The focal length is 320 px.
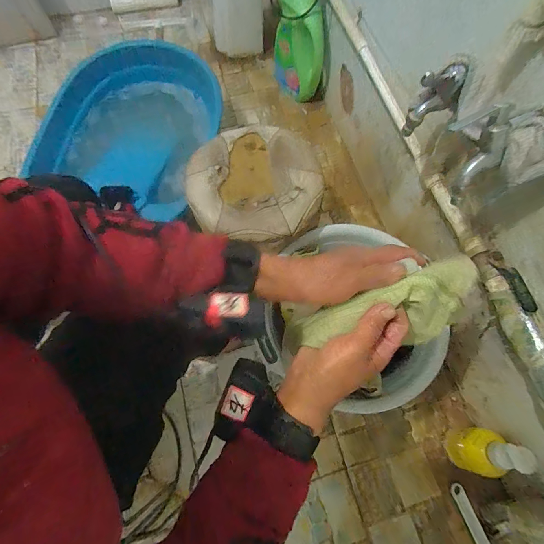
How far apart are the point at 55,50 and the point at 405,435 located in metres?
1.654

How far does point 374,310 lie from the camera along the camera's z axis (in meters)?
0.278

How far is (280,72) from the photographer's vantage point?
101.3cm

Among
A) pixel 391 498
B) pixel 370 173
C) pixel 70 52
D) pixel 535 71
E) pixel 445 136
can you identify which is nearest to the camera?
pixel 535 71

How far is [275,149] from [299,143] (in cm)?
5.6

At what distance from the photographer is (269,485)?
26.2 cm

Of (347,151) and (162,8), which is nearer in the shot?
(347,151)

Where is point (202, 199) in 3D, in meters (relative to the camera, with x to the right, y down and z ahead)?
(-0.136, -0.141, 0.614)

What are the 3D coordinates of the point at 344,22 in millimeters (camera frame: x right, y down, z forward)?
(171, -589, 745)

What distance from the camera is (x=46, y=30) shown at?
1.191 metres

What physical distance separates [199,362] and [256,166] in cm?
45.3

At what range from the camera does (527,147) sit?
1.163 ft

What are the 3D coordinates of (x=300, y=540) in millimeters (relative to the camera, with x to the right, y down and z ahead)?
(57, 536, 631)

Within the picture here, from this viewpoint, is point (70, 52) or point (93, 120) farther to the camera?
point (70, 52)

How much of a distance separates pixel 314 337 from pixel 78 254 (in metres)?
0.210

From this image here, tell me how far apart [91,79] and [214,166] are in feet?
1.816

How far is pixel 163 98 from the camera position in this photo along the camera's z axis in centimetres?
95.2

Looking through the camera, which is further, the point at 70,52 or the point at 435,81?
the point at 70,52

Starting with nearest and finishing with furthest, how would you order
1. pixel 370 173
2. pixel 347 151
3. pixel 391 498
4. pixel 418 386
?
1. pixel 418 386
2. pixel 391 498
3. pixel 370 173
4. pixel 347 151

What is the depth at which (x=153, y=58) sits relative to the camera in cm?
88.4

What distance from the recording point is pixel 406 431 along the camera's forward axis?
0.702 m

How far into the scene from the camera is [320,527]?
63.7cm

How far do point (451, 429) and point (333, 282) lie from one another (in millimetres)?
667
